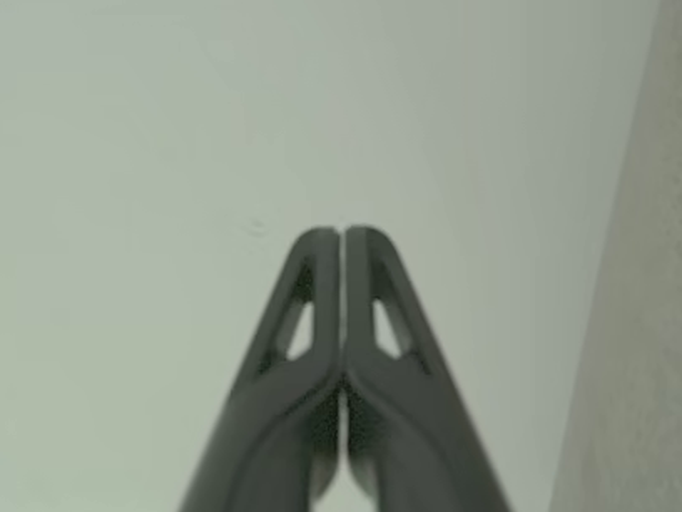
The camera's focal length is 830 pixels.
Which sits in front relative to the camera, the spot at <503, 66> or the spot at <109, 302>? Answer: spot at <503, 66>
What's the depth to the spot at <10, 32>? [m] Leave out the unit. Answer: 0.570
How far away does the spot at <25, 243> sit from the point where this was shot? [m] Leave out the unit. Answer: 0.657
Tell me the distance between the camera and the spot at <164, 0>. [m] Leave out the unit. Answer: 0.559
What's the range from the camera to the spot at <405, 7>? [m] Leave out the unit. Answer: 0.563
Depth reading at the spot at <169, 44>? [m] Leave out the unit. Answer: 0.575
